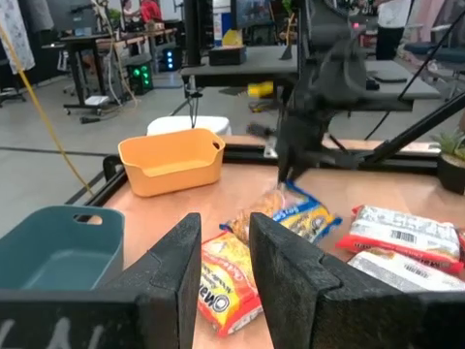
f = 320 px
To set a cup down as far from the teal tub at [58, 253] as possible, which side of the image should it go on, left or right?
Right.
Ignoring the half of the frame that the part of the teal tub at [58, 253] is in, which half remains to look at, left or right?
Right.
